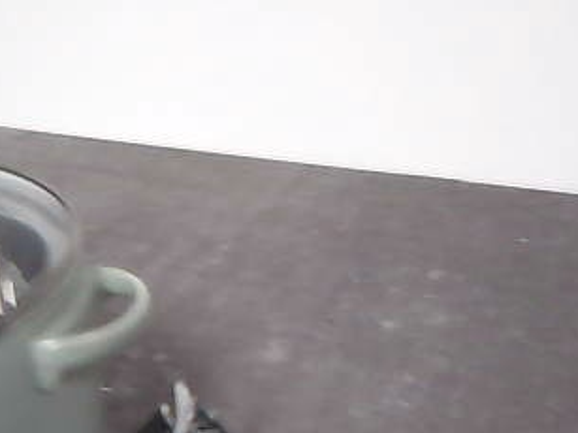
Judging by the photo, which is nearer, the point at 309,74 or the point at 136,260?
the point at 136,260

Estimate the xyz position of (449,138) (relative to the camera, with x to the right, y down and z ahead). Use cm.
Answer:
(14.4, -7.1, 80.5)

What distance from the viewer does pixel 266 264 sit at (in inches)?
25.99

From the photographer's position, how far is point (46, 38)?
0.864 meters

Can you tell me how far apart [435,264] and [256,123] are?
10.47 inches

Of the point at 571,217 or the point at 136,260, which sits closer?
the point at 136,260

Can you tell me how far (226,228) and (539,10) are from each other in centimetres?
30.9

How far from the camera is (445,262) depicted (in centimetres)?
66.5

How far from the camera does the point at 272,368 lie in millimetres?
533

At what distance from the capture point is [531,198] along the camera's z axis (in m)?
0.783

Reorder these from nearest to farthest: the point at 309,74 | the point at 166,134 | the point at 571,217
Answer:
1. the point at 571,217
2. the point at 309,74
3. the point at 166,134

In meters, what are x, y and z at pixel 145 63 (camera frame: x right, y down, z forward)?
(-0.143, -0.154, 0.849)

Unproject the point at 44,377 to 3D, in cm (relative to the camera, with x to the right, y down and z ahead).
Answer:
(-10.2, 6.7, 34.2)

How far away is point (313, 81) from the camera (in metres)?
0.815

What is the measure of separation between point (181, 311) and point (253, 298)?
2.12 inches

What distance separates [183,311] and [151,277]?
0.189 ft

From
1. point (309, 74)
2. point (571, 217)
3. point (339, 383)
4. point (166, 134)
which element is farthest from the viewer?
point (166, 134)

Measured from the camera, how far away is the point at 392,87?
0.798 meters

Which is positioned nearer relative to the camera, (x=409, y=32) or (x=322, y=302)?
(x=322, y=302)

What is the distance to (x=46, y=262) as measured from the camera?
39.5 centimetres

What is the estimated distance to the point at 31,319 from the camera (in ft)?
1.105

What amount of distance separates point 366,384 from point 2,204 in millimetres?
241

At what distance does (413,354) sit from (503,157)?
1.004 ft
